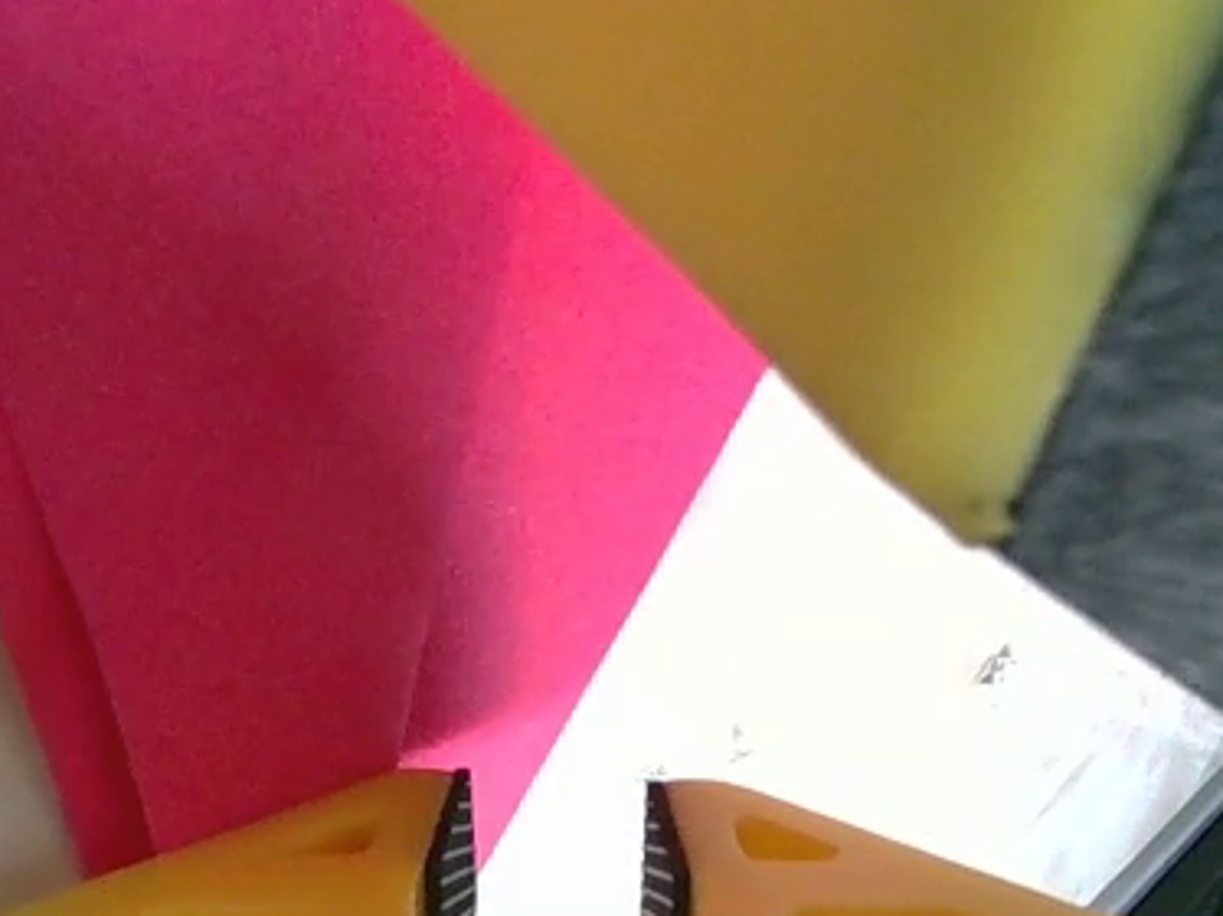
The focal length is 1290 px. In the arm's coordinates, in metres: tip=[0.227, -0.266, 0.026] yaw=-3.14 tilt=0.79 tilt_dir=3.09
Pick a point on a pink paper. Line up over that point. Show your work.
Pink paper: at (358, 436)
Going straight down, the gripper lands at: (457, 754)
Offset right in the picture ≈ -0.007 m
Offset up in the picture ≈ 0.032 m
Picture right, in the arm's axes = (cos(yaw), sin(yaw)) = (cos(-3.14), sin(-3.14)) = (-1.000, -0.002)
Picture up, in the arm's axes = (-sin(yaw), cos(yaw)) = (0.002, -1.000)
Move = offset right × picture right + offset up × picture up = -0.007 × (-1.000, -0.002) + 0.032 × (0.002, -1.000) = (0.007, -0.032) m
Target = tip + move = (0.227, -0.266) + (0.007, -0.032) = (0.234, -0.298) m
Length of the move = √(0.007² + (-0.032)²) = 0.033 m
Lined up before the move (within 0.02 m)? 0.033 ≥ 0.02, so no
